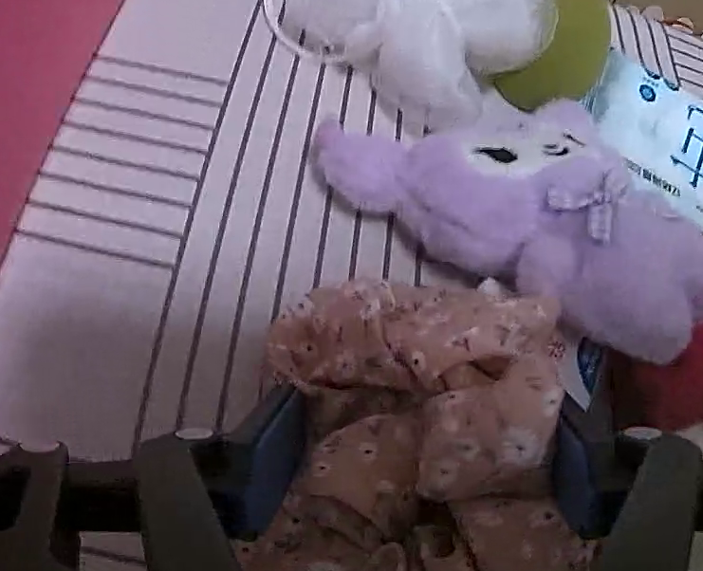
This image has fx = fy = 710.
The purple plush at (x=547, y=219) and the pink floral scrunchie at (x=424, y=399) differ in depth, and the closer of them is the pink floral scrunchie.
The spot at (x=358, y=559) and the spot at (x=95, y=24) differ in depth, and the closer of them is the spot at (x=358, y=559).
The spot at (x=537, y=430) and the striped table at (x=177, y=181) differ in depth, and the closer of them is the spot at (x=537, y=430).
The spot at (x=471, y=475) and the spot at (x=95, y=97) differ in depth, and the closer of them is the spot at (x=471, y=475).
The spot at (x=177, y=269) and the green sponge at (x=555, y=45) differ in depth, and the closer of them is the spot at (x=177, y=269).
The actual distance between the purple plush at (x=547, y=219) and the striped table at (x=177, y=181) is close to 0.111 meters.
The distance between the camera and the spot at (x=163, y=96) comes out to 0.229 meters.
